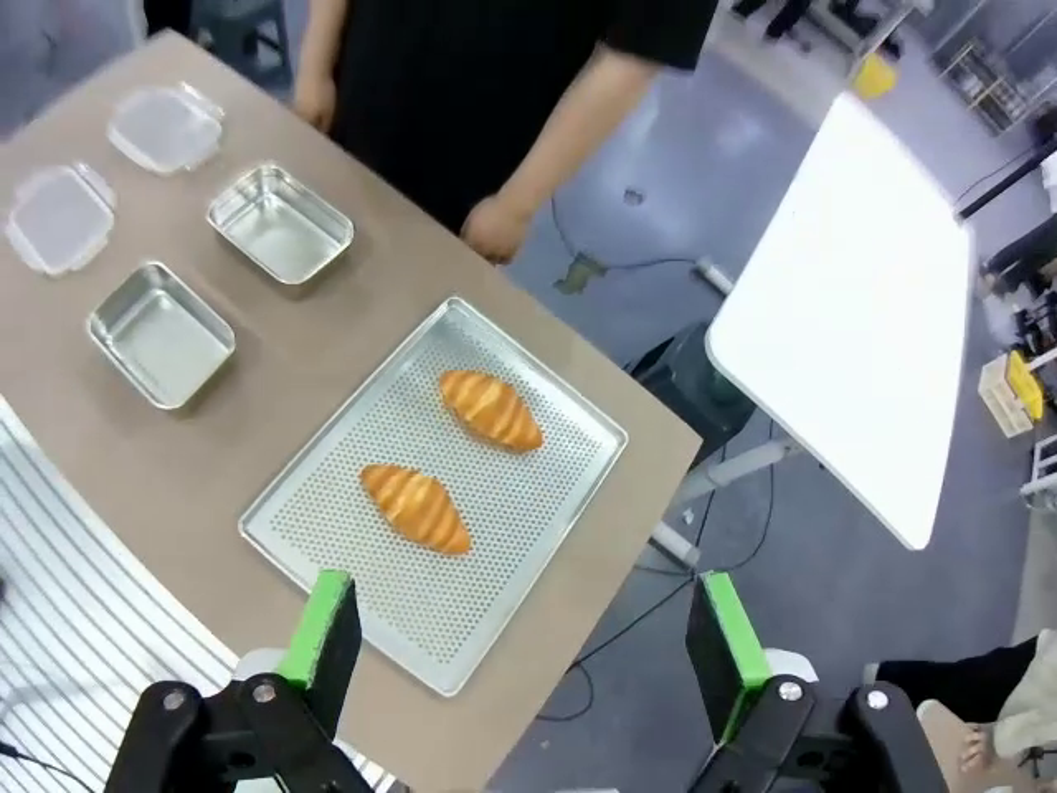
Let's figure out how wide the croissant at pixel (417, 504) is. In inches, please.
Close to 2.8 in.
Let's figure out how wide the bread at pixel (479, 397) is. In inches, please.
Close to 2.7 in.
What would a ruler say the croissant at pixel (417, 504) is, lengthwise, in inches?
That's around 4.8 in.
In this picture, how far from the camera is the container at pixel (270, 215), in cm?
About 74.8 cm.
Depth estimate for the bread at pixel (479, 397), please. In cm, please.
About 70.7 cm from the camera.
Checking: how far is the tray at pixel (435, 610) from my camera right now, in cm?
It's 65.0 cm away.
